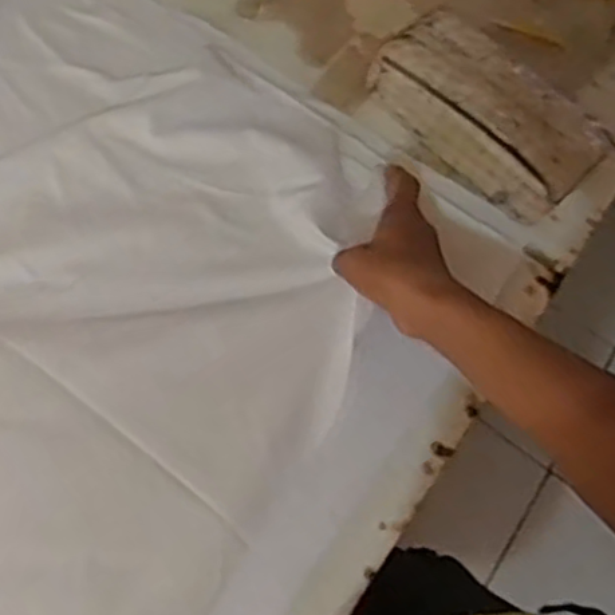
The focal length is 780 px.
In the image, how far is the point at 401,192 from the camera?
2.146ft

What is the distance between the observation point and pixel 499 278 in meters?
0.763

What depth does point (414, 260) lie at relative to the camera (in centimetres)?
61.2

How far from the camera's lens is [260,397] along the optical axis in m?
0.647

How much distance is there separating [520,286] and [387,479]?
22.4cm

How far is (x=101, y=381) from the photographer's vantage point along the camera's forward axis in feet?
1.974

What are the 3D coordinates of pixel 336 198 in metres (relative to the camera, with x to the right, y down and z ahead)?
(0.024, -0.101, 0.724)

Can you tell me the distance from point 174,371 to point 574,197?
1.415ft

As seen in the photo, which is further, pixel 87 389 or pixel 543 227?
pixel 543 227

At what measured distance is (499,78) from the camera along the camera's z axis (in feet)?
2.493

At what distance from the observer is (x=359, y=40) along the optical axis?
843 mm

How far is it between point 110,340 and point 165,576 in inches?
7.18

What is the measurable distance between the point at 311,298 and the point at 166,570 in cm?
24.8

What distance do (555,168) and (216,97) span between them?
313 mm

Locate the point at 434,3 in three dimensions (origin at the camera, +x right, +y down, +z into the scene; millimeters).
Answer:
(137, -334, 858)

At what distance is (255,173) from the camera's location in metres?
0.721

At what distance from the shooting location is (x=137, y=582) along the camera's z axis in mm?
569

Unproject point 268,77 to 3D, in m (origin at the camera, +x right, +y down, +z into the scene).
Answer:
(-0.039, -0.232, 0.768)

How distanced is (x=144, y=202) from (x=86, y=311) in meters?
0.119
